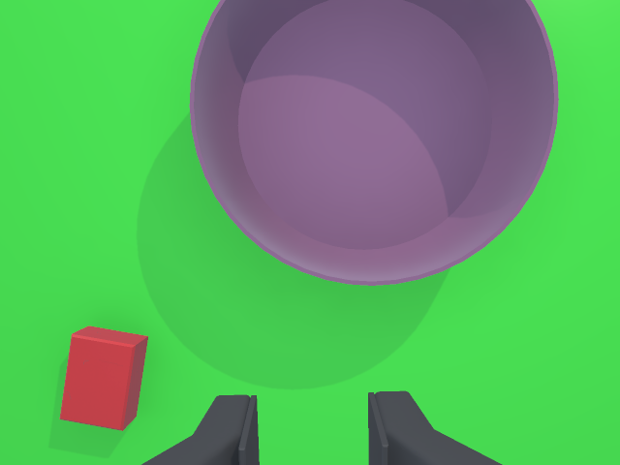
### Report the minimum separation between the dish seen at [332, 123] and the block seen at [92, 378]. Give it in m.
0.07

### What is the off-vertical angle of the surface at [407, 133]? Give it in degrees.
90

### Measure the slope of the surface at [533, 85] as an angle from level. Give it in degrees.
86

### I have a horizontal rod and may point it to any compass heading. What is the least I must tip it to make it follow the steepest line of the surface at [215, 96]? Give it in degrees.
80

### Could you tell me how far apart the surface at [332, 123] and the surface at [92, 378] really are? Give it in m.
0.14

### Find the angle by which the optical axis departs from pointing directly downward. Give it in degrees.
4

